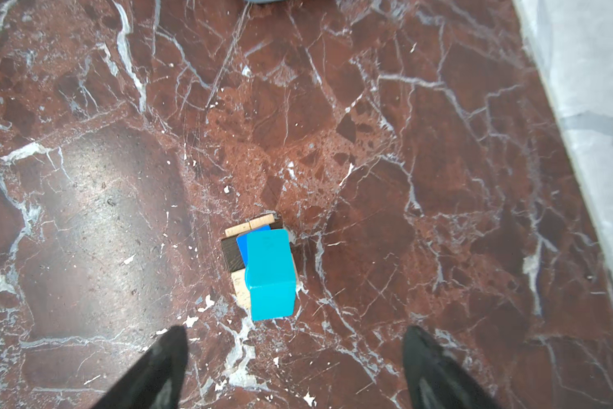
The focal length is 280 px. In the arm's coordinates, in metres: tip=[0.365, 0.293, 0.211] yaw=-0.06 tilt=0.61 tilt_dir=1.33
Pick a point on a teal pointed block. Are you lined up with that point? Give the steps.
Teal pointed block: at (270, 273)
Going straight down, the gripper lands at: (272, 283)
Gap right in the image ≈ -0.001 m
Gap up in the image ≈ 0.005 m
Image right, in the arm's axes = (cos(yaw), sin(yaw)) = (cos(-0.06), sin(-0.06)) = (0.998, -0.060)
Image up, in the arm's axes = (-sin(yaw), cos(yaw)) = (0.060, 0.998)
Move = gap right × image right + gap up × image up = -0.001 × (0.998, -0.060) + 0.005 × (0.060, 0.998) = (-0.001, 0.005) m
Target = tip + move = (0.365, 0.293) + (-0.001, 0.005) = (0.364, 0.298) m
Length of the move = √((-0.001)² + 0.005²) = 0.005 m
Lined up (within 0.02 m)? 0.005 < 0.02, so yes
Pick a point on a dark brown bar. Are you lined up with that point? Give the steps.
Dark brown bar: at (232, 258)
Going straight down, the gripper lands at: (272, 283)
Gap right in the image ≈ -0.031 m
Gap up in the image ≈ 0.003 m
Image right, in the arm's axes = (cos(yaw), sin(yaw)) = (cos(-0.06), sin(-0.06)) = (0.998, -0.060)
Image up, in the arm's axes = (-sin(yaw), cos(yaw)) = (0.060, 0.998)
Move = gap right × image right + gap up × image up = -0.031 × (0.998, -0.060) + 0.003 × (0.060, 0.998) = (-0.031, 0.005) m
Target = tip + move = (0.365, 0.293) + (-0.031, 0.005) = (0.334, 0.298) m
Length of the move = √((-0.031)² + 0.005²) = 0.031 m
Lined up (within 0.02 m)? 0.031 ≥ 0.02, so no
